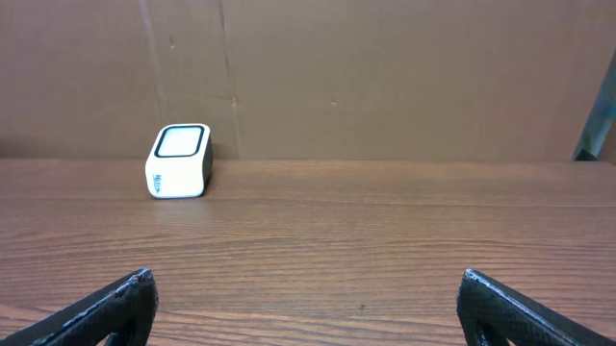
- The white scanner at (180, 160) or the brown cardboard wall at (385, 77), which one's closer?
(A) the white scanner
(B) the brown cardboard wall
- (A) the white scanner
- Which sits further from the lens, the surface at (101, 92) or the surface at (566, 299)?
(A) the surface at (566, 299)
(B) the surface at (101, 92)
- (B) the surface at (101, 92)
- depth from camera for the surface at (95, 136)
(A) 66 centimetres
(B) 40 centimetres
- (A) 66 centimetres
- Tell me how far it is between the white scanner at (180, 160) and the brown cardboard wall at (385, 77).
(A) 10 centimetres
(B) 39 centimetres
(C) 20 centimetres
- (B) 39 centimetres
